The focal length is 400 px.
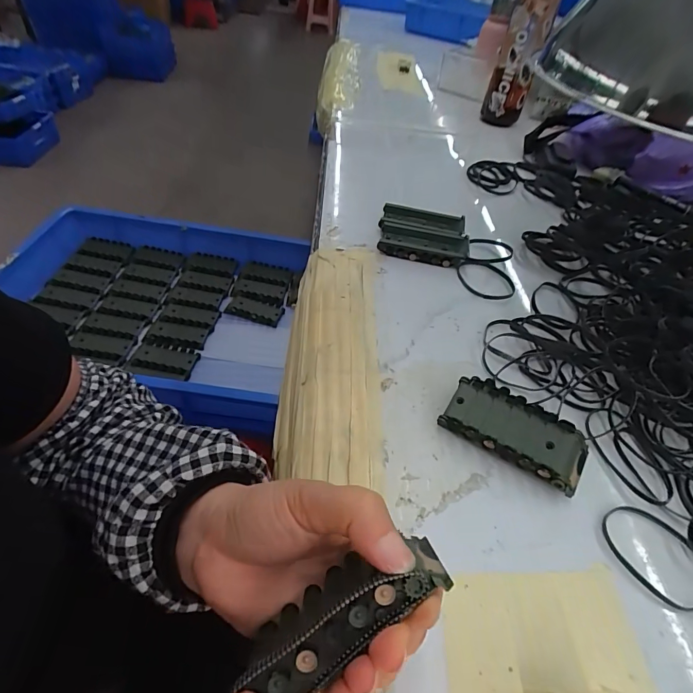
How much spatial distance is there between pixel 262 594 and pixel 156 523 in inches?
2.67

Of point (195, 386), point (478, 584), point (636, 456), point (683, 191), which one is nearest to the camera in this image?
point (478, 584)

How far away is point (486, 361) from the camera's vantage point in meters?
0.345

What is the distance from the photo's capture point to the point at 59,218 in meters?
0.708

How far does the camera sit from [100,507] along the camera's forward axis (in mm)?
252

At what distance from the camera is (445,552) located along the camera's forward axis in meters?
0.240

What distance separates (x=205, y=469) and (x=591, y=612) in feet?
0.764

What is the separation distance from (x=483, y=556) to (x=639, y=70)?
367 millimetres

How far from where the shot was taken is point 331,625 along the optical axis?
0.150m

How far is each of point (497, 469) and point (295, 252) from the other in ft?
1.822

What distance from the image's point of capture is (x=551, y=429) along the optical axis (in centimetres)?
27.8

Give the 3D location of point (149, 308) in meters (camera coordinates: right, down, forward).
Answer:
(-0.326, -0.063, 0.656)

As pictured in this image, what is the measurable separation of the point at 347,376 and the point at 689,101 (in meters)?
0.314

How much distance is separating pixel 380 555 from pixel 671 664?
19.3 cm

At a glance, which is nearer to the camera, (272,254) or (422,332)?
(422,332)

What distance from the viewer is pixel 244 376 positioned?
0.611 metres

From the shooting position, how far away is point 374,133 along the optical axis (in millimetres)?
686

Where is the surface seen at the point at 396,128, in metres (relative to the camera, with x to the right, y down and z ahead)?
(0.087, -0.377, 0.687)

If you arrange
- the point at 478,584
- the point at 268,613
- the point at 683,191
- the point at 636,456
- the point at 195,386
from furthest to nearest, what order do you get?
the point at 683,191 > the point at 195,386 > the point at 636,456 > the point at 478,584 > the point at 268,613

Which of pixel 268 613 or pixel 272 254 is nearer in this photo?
pixel 268 613

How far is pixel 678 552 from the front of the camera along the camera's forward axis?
0.253 metres

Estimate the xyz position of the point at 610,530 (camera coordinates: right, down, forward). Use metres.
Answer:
(0.172, 0.120, 0.258)

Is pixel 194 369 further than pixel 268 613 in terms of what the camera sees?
Yes
